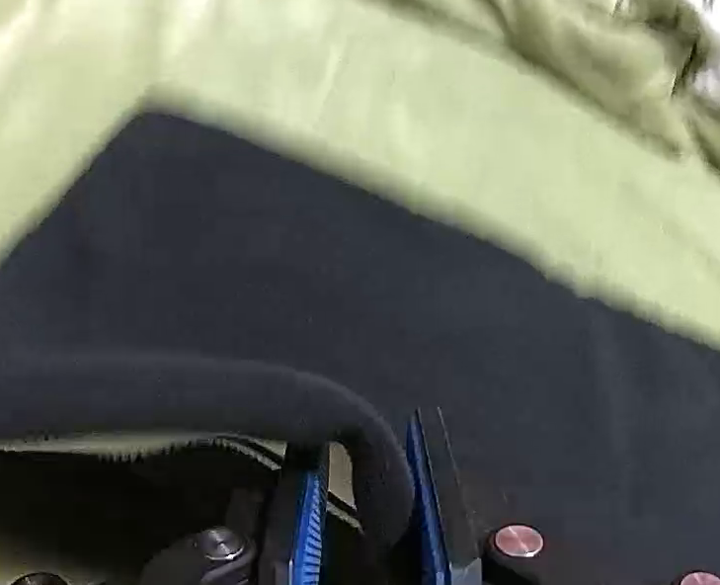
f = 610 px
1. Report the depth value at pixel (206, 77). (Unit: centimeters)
36.3
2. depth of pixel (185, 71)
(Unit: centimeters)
35.8
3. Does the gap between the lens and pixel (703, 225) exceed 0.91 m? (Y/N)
N
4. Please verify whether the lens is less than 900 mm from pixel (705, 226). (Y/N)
Y
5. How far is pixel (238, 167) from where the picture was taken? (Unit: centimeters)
28.7
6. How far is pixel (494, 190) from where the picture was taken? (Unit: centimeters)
39.1
